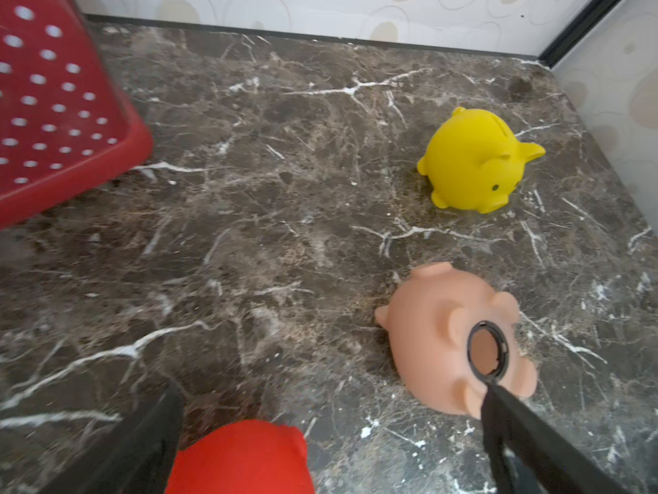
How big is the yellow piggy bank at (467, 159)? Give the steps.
Actual size ≈ 11.1 cm
Opposite edges: (434, 135), (511, 193)
Size in the image = √((511 - 434)² + (193 - 135)²) = 96 px
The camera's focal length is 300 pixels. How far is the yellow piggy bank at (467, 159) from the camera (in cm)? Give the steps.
Distance = focal length × actual size / size in the image = 300 × 11.1 / 96 = 34.7 cm
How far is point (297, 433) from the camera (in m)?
0.22
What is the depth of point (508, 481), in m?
0.08
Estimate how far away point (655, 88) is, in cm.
55.1
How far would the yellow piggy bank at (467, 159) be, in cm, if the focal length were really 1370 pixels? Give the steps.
Distance = focal length × actual size / size in the image = 1370 × 11.1 / 96 = 158.4 cm
